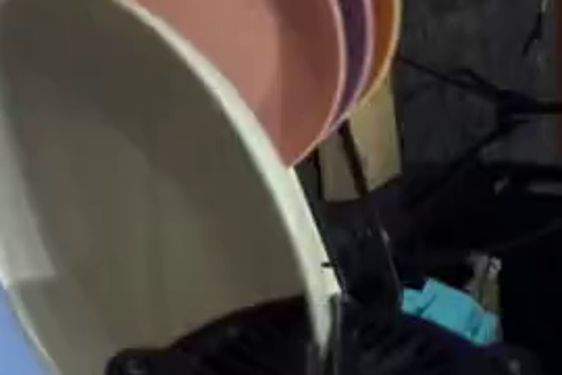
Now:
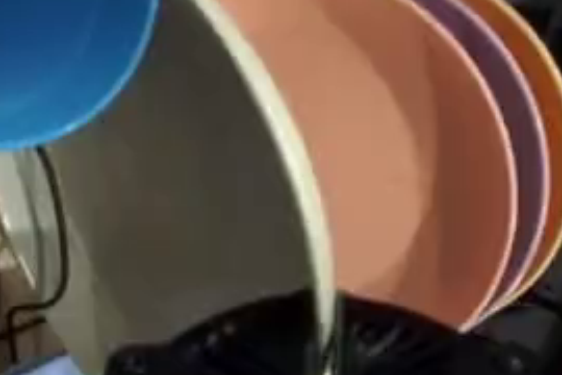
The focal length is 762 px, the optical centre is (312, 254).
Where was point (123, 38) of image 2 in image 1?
out of view
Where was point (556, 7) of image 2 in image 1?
out of view
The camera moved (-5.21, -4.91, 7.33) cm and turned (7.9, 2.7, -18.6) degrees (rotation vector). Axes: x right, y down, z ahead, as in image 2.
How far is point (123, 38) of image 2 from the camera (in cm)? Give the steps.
Same point in image 1: out of view, so can't triangulate
Depth ≈ 18.1 cm
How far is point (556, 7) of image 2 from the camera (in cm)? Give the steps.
Same point in image 1: out of view, so can't triangulate
Depth ≈ 248.3 cm
